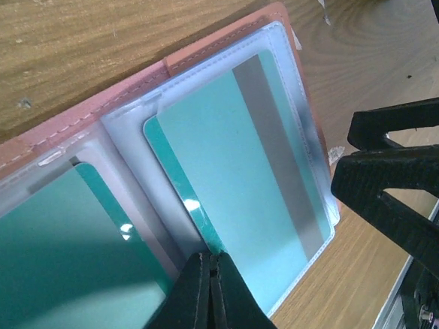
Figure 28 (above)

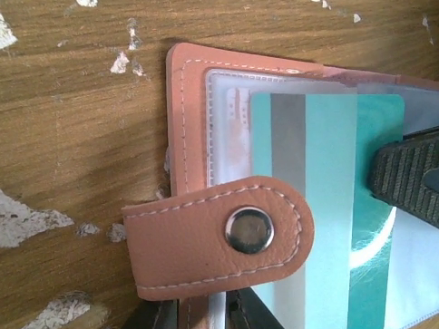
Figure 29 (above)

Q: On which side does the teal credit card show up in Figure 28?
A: left
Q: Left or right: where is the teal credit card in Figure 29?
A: right
